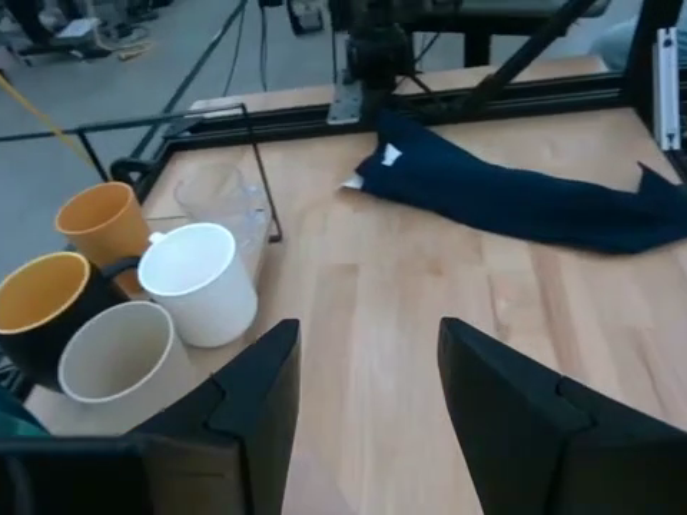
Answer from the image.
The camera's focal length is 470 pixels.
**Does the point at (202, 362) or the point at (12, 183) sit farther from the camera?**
From the camera's viewpoint, the farther of the point at (202, 362) and the point at (12, 183) is the point at (12, 183).

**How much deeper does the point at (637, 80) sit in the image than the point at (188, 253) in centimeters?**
The camera's distance to the point at (637, 80) is greater than its distance to the point at (188, 253) by 25.7 cm.

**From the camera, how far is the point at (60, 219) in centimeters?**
The depth of the point at (60, 219) is 44.6 cm.

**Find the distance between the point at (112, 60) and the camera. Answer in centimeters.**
Looking through the camera, the point at (112, 60) is about 382.5 cm away.

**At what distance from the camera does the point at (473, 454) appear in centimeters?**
From the lens, the point at (473, 454) is about 8.7 cm away.

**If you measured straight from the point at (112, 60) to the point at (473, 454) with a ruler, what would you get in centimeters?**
A straight line from the point at (112, 60) to the point at (473, 454) would be 455.4 cm long.

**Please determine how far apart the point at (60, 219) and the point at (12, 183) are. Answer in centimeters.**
Straight-line distance, the point at (60, 219) to the point at (12, 183): 278.0 cm.

